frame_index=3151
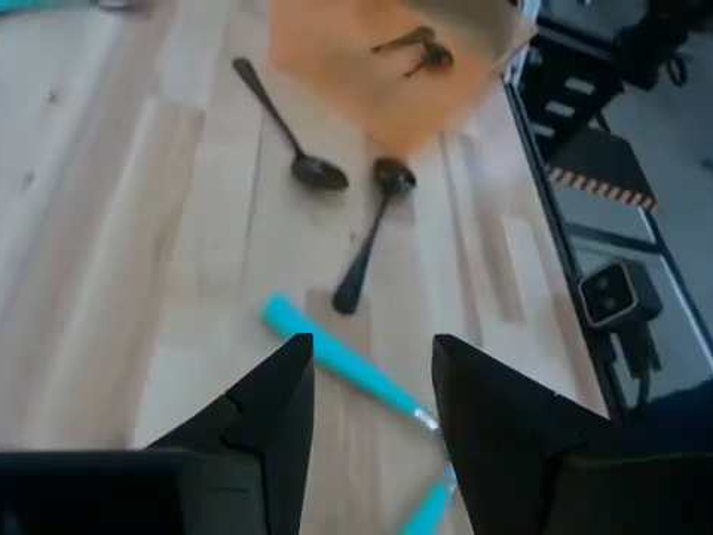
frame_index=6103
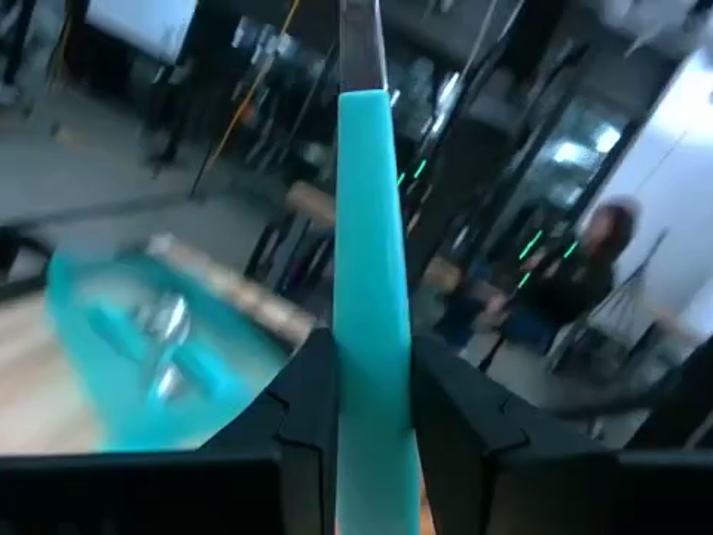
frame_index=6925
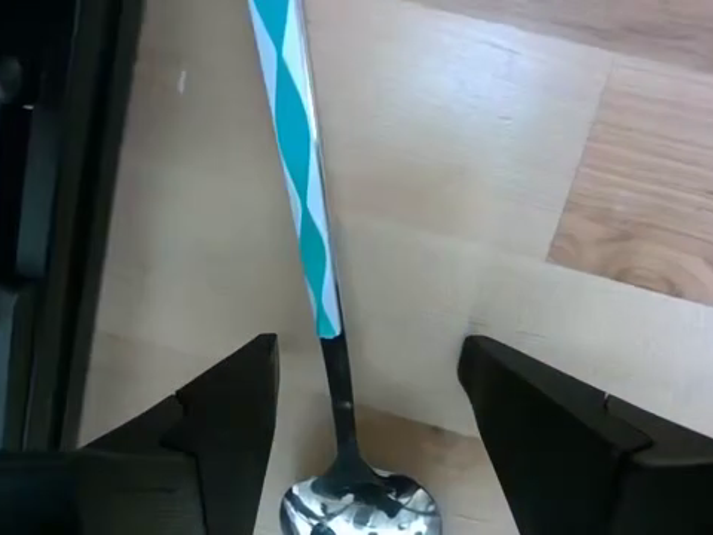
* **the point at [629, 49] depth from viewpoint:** 0.098 m.
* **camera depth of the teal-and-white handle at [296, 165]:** 0.097 m.
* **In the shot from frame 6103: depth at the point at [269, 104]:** 4.689 m.
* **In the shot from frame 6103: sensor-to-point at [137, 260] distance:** 0.611 m.
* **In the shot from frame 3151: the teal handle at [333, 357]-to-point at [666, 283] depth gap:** 1.788 m.
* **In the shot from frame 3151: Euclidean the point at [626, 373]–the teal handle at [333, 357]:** 0.233 m.
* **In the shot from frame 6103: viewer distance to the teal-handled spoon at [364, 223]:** 0.110 m.
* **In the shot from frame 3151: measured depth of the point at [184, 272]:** 0.291 m.
